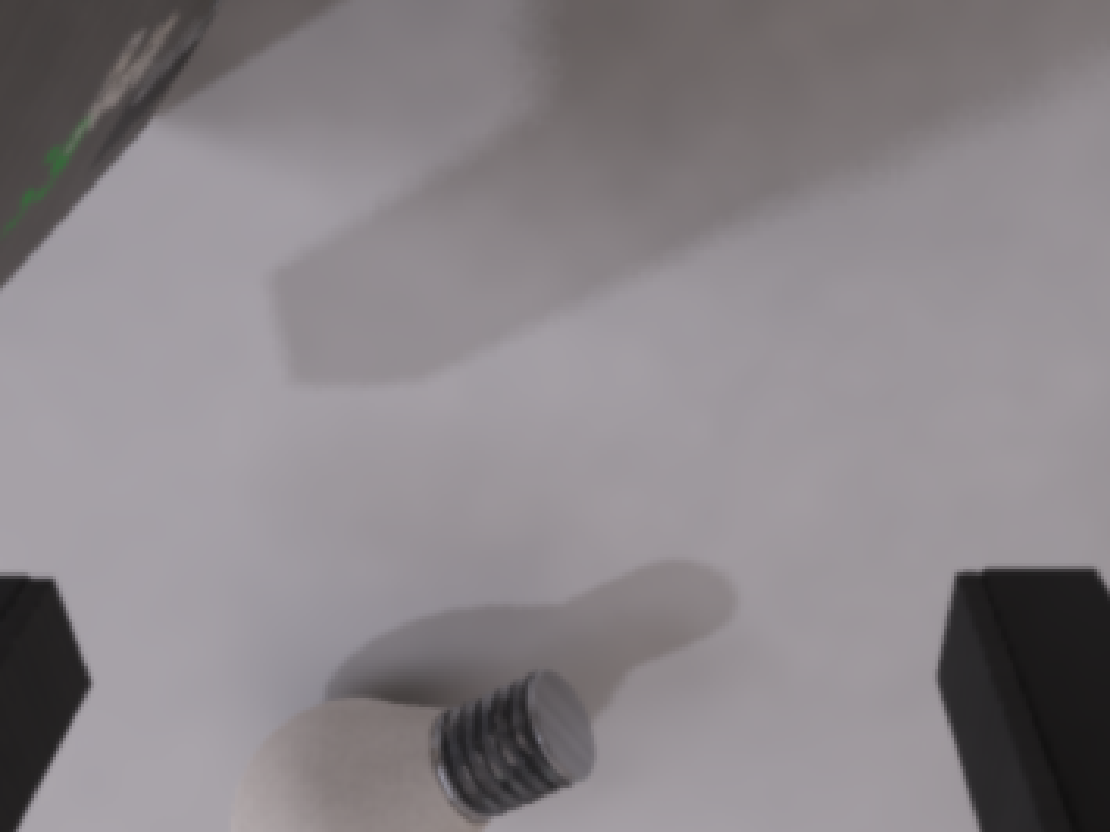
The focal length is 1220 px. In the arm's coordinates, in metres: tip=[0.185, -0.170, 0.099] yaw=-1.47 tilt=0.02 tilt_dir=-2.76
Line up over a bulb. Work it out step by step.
Bulb: pixel (395, 799)
Spot straight below the gripper: (532, 440)
Error right in the image ≈ -0.013 m
Error up in the image ≈ -0.029 m
Image right, in the arm's axes = (cos(yaw), sin(yaw)) = (cos(-1.47), sin(-1.47)) = (0.101, -0.995)
Image up, in the arm's axes = (-sin(yaw), cos(yaw)) = (0.995, 0.101)
Move = error right · image right + error up · image up = -0.013 · (0.101, -0.995) + (-0.029) · (0.995, 0.101) = (-0.030, 0.010) m
New position = tip + move = (0.185, -0.170) + (-0.030, 0.010) = (0.155, -0.160) m
Length of the move = √((-0.030)² + 0.010²) = 0.032 m
Already lined up (within 0.02 m)? 0.032 ≥ 0.02, so no
